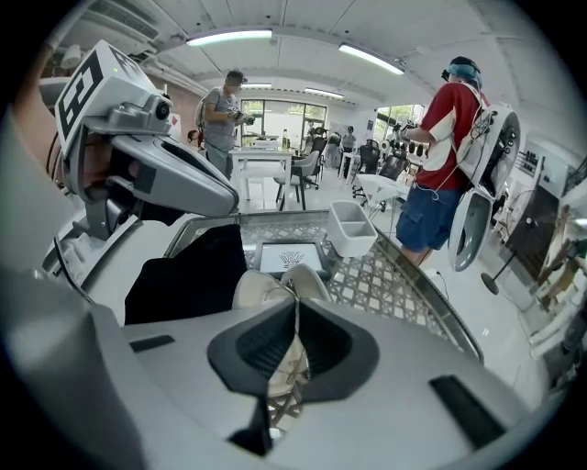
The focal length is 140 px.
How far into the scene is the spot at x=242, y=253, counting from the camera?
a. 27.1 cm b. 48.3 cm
a. 27.1 cm
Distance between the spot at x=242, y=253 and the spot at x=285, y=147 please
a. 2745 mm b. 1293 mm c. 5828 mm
b. 1293 mm
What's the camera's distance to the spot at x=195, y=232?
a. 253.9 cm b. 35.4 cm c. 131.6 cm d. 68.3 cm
b. 35.4 cm
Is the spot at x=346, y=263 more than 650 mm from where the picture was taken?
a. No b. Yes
a. No
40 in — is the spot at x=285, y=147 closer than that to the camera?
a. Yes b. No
b. No
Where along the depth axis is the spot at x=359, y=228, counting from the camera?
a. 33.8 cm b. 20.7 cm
a. 33.8 cm
